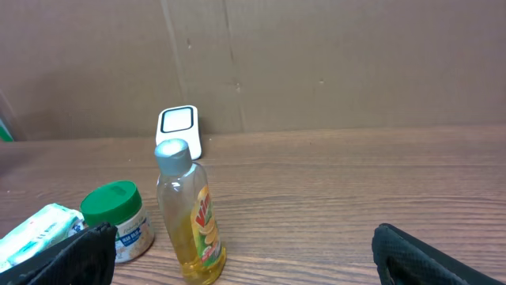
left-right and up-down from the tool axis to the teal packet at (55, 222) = left: 24.3cm / down: 15.1cm
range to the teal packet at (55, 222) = 31.5cm
